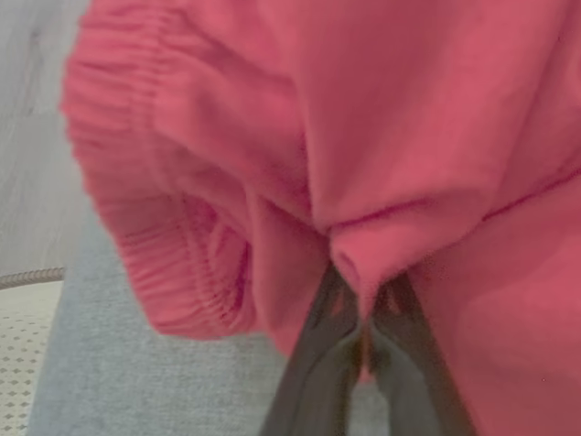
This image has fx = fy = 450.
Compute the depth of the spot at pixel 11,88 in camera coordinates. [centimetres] That's 85.5 cm.
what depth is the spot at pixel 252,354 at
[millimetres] I'd say 136 mm.
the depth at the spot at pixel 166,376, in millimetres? About 148 mm from the camera.
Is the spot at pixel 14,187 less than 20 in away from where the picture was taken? no
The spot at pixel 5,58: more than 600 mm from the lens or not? yes
